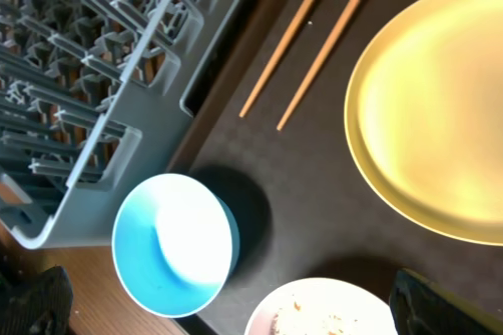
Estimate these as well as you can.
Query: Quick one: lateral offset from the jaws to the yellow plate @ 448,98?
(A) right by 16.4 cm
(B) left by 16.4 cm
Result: A
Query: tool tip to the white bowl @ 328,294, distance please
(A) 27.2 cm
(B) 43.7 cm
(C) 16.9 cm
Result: C
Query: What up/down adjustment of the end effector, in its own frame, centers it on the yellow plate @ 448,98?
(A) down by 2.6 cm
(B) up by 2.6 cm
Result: B
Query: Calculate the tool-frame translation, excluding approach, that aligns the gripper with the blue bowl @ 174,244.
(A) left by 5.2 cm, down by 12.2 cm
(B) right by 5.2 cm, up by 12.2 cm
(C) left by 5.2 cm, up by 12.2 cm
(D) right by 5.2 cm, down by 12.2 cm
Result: A
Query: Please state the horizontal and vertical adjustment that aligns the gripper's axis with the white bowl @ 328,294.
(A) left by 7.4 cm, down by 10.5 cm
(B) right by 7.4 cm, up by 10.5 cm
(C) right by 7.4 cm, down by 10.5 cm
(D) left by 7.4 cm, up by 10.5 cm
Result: C
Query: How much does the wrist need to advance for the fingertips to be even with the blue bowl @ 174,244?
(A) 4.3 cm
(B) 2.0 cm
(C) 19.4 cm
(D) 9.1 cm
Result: C
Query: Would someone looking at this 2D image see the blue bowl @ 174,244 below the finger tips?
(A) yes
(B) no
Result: B
